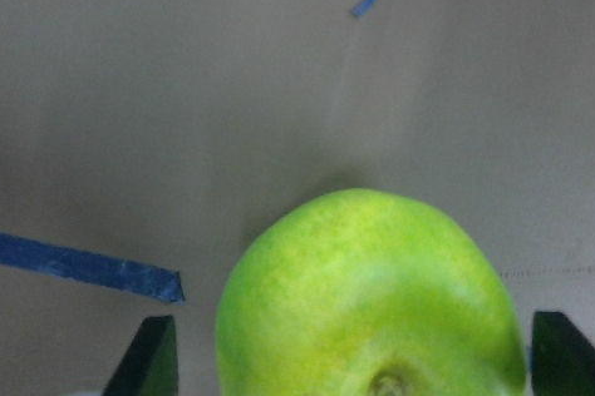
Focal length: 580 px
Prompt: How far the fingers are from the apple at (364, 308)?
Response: Approximately 29 millimetres.

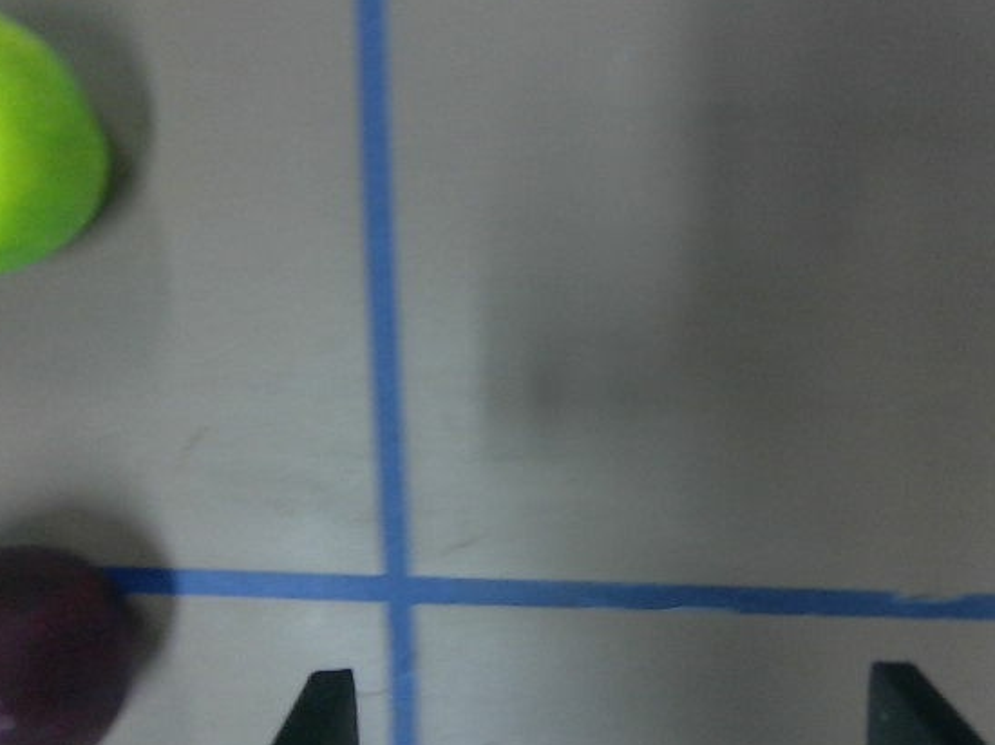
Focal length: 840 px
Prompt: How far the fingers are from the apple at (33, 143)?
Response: Approximately 226 millimetres.

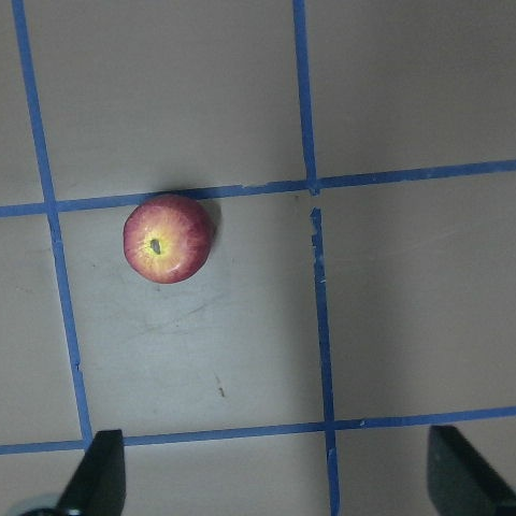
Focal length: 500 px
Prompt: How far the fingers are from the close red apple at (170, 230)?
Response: Approximately 261 millimetres.

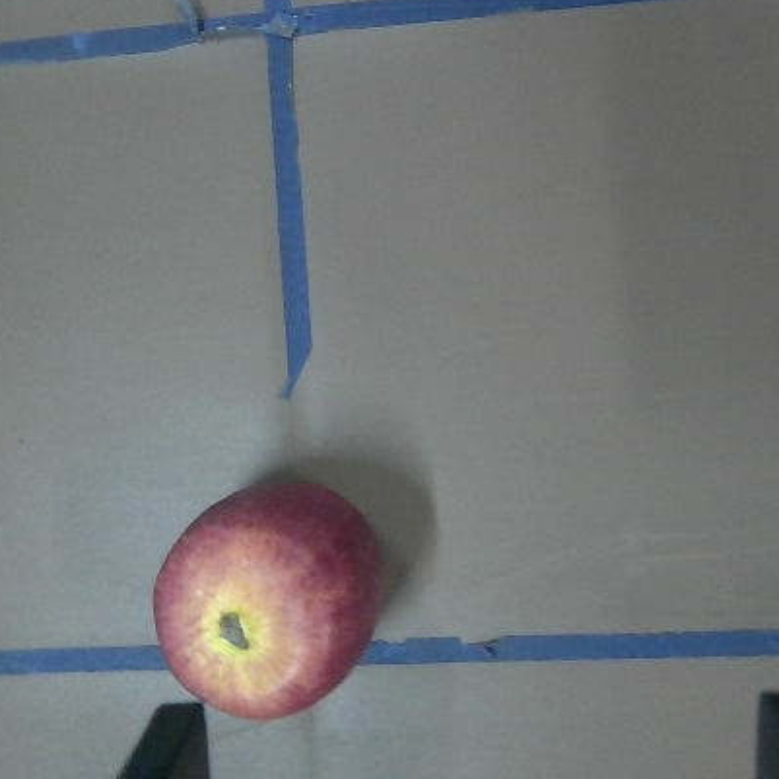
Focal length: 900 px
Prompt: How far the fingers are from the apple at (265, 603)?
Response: Approximately 143 millimetres.

